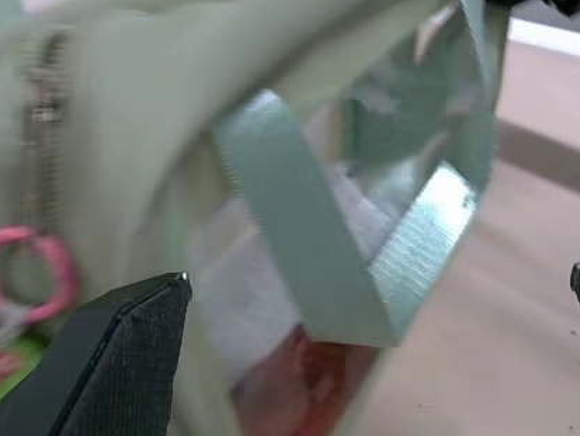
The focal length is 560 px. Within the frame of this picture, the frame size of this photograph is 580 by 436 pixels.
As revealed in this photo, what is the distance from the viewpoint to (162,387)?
0.281ft

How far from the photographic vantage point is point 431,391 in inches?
9.04

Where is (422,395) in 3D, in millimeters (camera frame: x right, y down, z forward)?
(56, 75, 227)

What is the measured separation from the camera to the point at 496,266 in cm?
29.9

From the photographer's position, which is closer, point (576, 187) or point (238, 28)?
point (238, 28)

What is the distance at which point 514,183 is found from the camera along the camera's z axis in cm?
37.1

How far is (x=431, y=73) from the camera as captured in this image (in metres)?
0.211

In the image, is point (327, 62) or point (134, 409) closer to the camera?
point (134, 409)

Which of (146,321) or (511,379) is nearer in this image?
(146,321)

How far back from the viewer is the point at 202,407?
4.80 inches

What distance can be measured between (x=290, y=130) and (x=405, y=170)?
99 millimetres

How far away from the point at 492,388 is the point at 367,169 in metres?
0.111

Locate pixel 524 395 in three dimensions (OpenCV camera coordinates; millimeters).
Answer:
(102, 77, 228)

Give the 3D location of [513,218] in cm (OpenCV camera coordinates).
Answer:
(13.9, 0.0, 33.7)

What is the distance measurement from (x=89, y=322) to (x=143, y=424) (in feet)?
0.053

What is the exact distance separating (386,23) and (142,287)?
4.20 inches

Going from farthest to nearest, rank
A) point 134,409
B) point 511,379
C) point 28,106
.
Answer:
point 511,379
point 28,106
point 134,409

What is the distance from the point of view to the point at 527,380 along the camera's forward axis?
0.768 ft

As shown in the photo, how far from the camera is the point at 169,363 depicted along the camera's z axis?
0.090 m

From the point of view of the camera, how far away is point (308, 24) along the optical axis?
132 millimetres

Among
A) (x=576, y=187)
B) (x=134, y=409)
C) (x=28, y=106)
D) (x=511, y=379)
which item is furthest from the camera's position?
(x=576, y=187)

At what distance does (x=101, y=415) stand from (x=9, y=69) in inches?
3.44
